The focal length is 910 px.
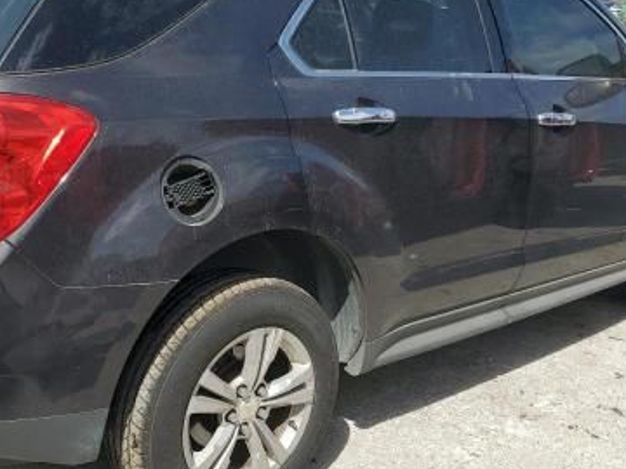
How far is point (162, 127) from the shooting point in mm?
2341

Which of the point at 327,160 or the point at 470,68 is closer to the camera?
the point at 327,160

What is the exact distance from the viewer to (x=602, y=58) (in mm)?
4115

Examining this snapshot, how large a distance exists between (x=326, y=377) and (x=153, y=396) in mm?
681

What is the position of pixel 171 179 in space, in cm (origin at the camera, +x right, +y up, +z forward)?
(-37, 14, 236)

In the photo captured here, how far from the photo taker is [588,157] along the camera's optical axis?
3.84m

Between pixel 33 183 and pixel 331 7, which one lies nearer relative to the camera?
pixel 33 183

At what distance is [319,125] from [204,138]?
432 millimetres

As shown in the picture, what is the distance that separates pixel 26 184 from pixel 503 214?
1909 millimetres

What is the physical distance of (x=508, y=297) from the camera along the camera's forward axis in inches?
145

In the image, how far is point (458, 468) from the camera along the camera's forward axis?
10.6 feet

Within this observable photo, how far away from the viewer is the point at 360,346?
3.08 metres

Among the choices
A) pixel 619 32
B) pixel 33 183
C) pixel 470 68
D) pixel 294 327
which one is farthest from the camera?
pixel 619 32

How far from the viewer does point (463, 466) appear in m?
3.24

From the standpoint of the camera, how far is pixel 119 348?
2311mm

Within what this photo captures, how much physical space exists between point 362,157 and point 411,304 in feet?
1.99

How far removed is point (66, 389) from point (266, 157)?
0.84 meters

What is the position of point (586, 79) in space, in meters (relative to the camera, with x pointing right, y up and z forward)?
(1.13, 0.64, 3.93)

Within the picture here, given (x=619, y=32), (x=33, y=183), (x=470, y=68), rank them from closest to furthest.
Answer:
(x=33, y=183)
(x=470, y=68)
(x=619, y=32)

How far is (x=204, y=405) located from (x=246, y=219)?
55 cm

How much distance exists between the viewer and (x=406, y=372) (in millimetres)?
4047

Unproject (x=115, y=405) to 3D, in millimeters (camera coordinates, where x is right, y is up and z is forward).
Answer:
(-539, -469, 2457)

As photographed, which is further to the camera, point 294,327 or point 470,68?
point 470,68
